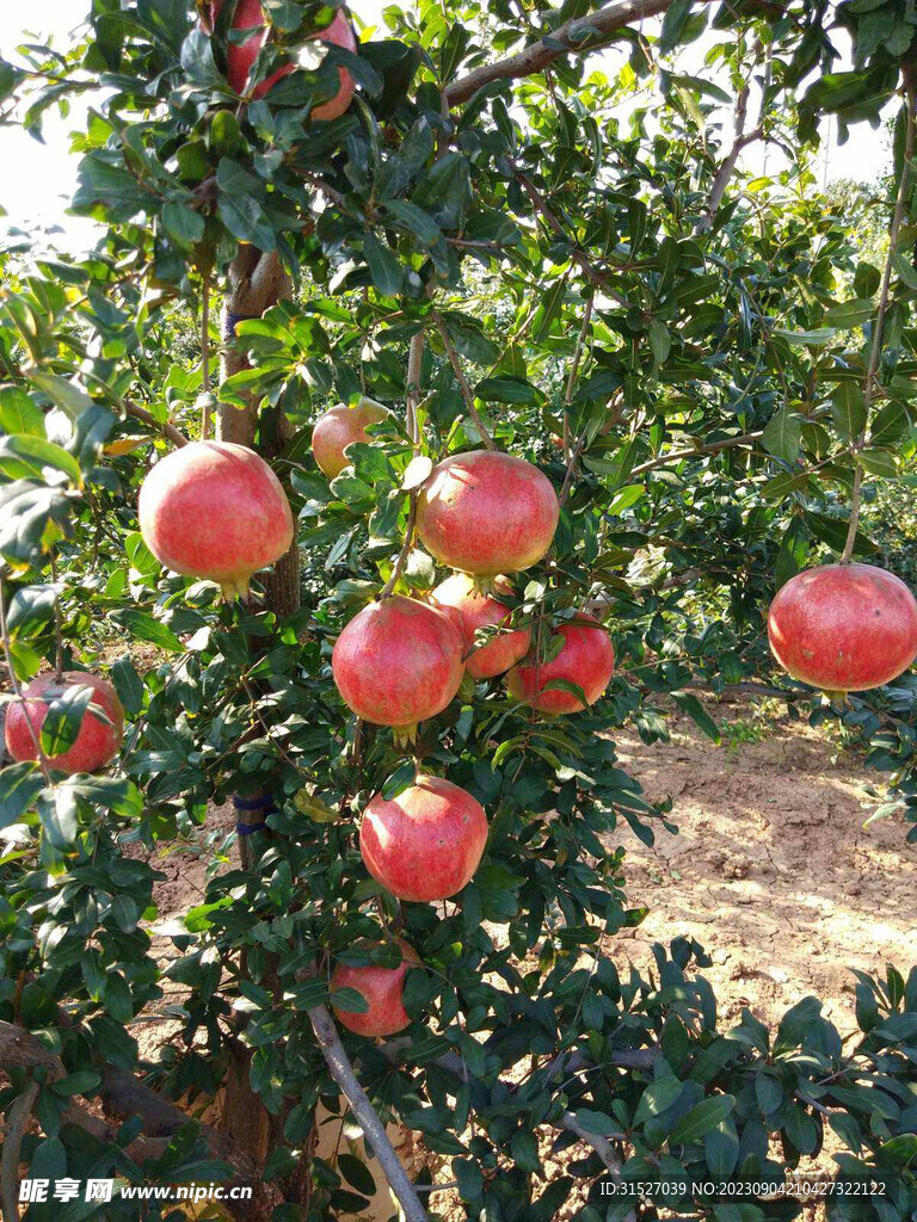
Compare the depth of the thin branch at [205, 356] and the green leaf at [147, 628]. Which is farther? The green leaf.
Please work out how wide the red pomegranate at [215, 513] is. Around 0.092 m.
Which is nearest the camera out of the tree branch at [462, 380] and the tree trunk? The tree branch.
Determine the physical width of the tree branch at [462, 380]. Around 0.006 m.
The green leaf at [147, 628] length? Around 0.056 m.
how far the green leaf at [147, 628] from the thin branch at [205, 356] Around 0.221 m.
